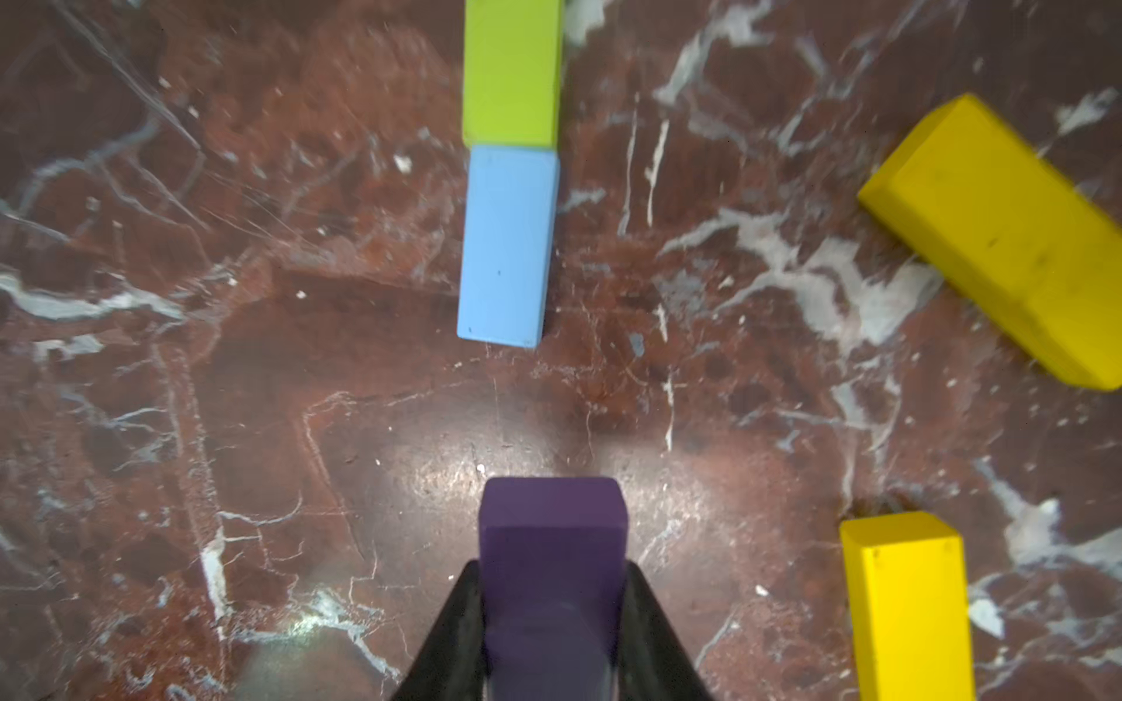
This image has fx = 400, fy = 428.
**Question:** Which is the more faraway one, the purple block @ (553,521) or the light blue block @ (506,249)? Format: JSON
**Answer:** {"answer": "light blue block"}

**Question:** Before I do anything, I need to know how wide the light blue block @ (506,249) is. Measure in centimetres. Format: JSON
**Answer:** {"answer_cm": 3.0}

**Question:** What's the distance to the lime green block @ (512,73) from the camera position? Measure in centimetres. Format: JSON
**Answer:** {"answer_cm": 12.4}

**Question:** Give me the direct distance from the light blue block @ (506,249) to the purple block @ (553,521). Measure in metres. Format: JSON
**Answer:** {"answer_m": 0.085}

